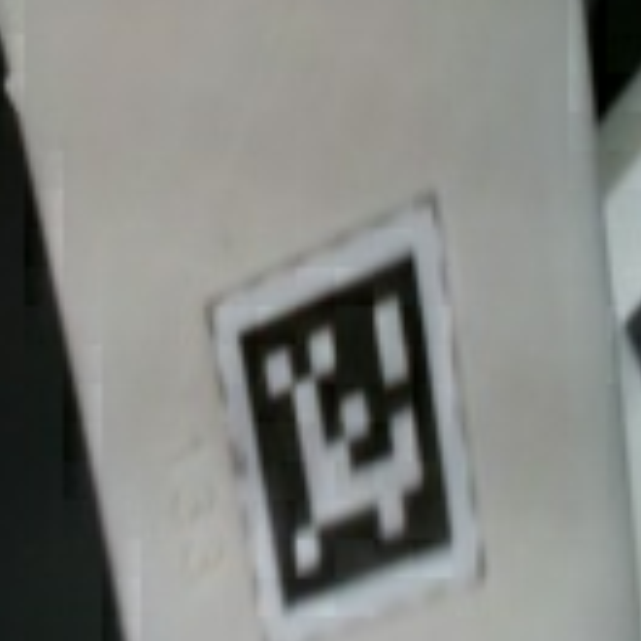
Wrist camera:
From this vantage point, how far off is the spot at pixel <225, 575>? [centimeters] 9.0
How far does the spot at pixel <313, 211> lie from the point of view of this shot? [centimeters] 8.3
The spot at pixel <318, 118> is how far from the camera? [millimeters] 81
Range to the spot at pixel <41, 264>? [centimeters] 25.5
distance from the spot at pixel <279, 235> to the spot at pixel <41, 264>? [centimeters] 19.4
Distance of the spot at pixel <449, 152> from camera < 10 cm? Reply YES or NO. YES
